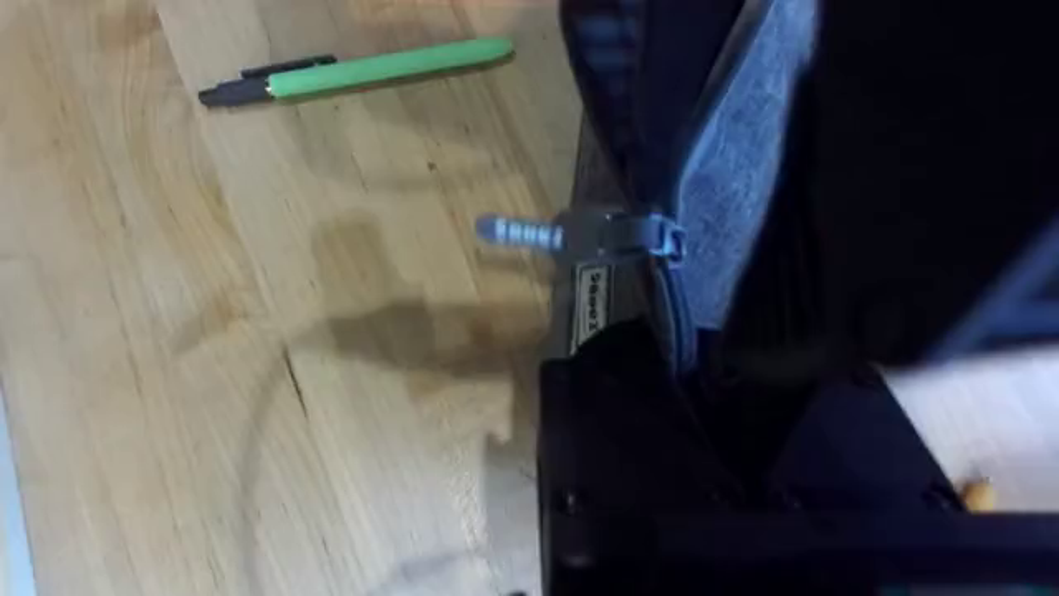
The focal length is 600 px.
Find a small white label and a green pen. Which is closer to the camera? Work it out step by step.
Small white label: pixel (593, 288), depth ≈ 20.0 cm
Green pen: pixel (315, 75), depth ≈ 27.9 cm
Depths: 20.0 < 27.9
Closer: small white label
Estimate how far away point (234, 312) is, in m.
0.275
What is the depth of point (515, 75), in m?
0.286
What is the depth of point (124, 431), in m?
0.270
